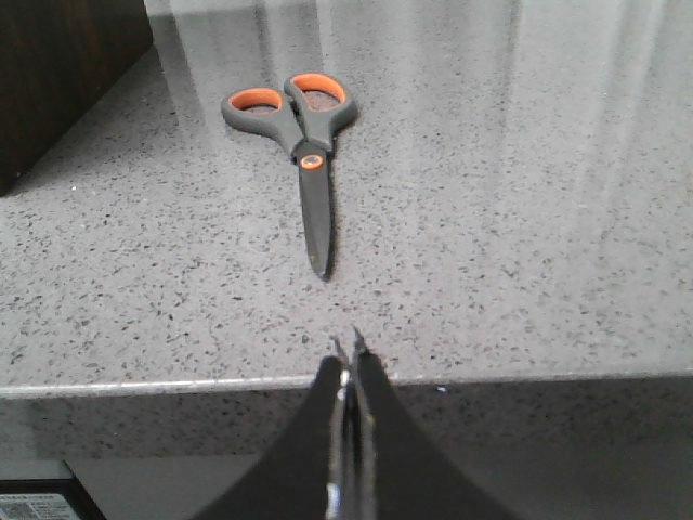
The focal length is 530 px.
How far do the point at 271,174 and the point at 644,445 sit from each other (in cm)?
19.8

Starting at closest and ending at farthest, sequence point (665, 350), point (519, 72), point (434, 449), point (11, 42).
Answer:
point (434, 449)
point (665, 350)
point (11, 42)
point (519, 72)

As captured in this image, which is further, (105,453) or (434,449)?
(105,453)

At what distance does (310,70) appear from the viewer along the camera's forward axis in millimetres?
394

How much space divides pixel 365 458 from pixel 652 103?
1.022 ft

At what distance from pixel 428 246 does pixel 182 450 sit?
118mm

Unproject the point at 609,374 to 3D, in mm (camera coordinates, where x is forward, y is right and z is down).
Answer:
(162, 78, 38)

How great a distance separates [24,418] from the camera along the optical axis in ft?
0.576

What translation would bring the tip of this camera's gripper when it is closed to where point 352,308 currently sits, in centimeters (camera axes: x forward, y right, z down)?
(7.4, 0.0, -1.0)

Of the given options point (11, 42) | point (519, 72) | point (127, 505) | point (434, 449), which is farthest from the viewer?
point (519, 72)

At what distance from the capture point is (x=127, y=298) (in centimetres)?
20.4

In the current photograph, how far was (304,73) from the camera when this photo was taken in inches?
15.47

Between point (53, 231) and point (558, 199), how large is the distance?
228mm

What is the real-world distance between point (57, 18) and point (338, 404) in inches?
13.08

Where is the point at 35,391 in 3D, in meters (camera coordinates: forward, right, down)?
(0.171, -0.101, 0.046)

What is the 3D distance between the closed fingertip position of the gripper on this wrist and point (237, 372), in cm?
6.6

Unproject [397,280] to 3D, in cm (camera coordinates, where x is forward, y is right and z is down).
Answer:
(20.2, 1.8, 1.2)

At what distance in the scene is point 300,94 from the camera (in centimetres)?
32.9

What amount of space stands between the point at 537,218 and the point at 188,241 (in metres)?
0.151

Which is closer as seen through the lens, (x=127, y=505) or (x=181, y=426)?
(x=181, y=426)

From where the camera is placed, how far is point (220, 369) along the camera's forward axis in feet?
0.567

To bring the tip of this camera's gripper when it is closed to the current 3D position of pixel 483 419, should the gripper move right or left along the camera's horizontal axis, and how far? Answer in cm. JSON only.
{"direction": "right", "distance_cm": 4.2}

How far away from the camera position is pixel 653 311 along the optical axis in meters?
0.181

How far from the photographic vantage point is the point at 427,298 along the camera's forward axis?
0.193 m

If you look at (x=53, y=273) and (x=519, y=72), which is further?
(x=519, y=72)

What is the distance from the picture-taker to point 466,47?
413mm

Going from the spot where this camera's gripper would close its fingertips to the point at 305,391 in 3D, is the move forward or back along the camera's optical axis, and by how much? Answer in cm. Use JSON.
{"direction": "forward", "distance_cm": 5.0}
